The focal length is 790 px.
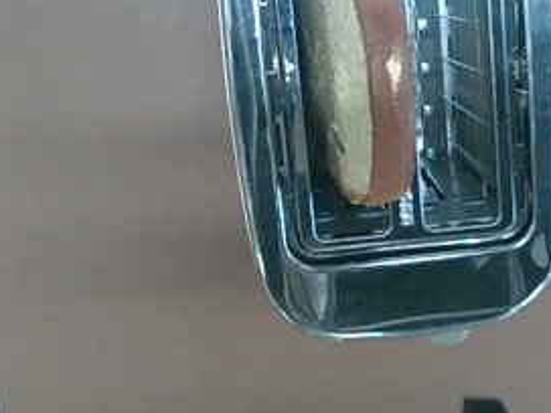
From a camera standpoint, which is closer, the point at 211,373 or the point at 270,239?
the point at 270,239

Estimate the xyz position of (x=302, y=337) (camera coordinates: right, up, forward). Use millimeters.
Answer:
(20, -94, 582)

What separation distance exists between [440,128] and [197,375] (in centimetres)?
26.6

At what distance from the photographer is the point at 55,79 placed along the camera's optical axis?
0.535 meters

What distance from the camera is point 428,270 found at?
0.378 metres

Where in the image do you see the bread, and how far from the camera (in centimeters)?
[365, 81], 30.8 centimeters

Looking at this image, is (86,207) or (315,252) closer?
(315,252)

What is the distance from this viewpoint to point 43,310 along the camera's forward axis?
576 millimetres

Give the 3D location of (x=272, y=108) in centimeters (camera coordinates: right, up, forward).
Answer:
(-0.1, 4.5, 35.9)

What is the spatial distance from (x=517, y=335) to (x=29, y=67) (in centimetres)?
39.7

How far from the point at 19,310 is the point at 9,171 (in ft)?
0.337

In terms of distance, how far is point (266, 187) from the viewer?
37.1cm

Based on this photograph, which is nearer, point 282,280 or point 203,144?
point 282,280

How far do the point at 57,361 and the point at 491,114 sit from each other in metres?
0.371

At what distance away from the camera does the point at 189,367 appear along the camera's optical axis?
0.587 m

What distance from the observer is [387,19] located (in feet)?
0.976

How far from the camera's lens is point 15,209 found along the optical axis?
558mm

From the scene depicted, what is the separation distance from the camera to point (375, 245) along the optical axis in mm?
377
